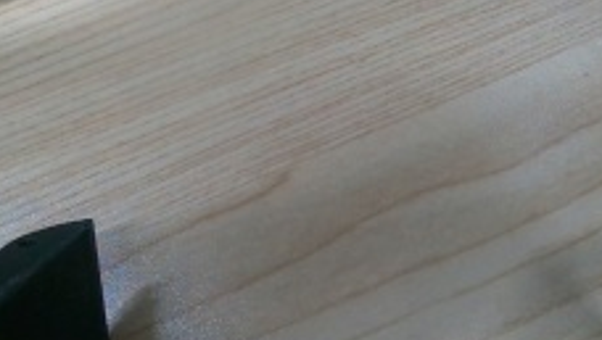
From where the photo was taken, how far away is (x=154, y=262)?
0.137 metres

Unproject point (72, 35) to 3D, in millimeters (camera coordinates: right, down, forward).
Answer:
(-69, -41, 177)

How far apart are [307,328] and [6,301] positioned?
0.073 meters

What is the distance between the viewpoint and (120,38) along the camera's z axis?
0.579 feet

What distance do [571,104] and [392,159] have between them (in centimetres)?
5.6

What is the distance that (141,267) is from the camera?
0.449ft

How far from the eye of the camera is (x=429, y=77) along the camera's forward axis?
6.64 inches

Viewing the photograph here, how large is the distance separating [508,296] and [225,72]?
9.9cm

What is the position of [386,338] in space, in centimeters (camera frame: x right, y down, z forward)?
(1.9, 3.8, 12.7)

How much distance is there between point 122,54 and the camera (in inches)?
6.81

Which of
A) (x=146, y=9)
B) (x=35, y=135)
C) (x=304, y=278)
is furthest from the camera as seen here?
(x=146, y=9)

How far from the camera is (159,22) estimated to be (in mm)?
180

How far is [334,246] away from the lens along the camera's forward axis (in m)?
0.140

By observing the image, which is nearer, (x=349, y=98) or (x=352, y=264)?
(x=352, y=264)

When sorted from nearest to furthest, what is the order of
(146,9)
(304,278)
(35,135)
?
1. (304,278)
2. (35,135)
3. (146,9)

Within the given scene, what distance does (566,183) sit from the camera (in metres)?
0.150

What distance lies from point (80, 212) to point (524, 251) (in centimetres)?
11.1

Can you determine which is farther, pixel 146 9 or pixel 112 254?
pixel 146 9

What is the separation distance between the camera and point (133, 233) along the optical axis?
0.142 metres

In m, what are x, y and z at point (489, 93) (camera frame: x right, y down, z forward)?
(0.054, -0.022, 0.166)

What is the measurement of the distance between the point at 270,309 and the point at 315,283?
0.012 metres
